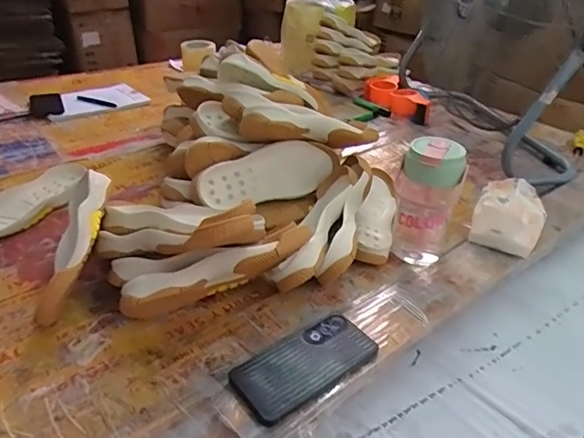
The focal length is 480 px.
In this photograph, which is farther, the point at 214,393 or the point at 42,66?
the point at 42,66

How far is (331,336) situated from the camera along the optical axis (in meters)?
0.58

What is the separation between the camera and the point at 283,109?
2.448ft

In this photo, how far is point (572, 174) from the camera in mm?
1012

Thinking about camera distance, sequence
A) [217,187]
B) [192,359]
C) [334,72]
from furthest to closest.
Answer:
[334,72] → [217,187] → [192,359]

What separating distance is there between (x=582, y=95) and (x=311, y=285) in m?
1.64

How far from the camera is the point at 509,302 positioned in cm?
74.6

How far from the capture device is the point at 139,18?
265.5 centimetres

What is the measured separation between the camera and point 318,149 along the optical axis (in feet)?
2.69

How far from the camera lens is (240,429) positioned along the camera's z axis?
1.603ft

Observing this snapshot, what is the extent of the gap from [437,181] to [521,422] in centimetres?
31.5

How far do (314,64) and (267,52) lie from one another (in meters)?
0.55

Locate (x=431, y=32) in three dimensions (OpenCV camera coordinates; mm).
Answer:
(385, -515, 1333)

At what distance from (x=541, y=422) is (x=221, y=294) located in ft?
1.41

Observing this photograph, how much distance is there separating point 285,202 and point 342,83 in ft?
2.62

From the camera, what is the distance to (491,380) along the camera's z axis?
62.5 cm

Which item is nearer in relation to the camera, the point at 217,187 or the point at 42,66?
the point at 217,187

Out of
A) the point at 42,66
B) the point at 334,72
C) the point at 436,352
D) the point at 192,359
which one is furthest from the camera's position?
the point at 42,66

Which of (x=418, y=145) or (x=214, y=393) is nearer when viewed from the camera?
(x=214, y=393)

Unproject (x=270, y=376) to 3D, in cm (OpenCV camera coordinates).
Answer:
(-2.4, 17.4, 53.2)

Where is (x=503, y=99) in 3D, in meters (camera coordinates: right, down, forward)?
(0.894, -0.506, 2.037)

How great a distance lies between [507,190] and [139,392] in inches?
25.70

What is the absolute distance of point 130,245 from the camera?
0.61 meters
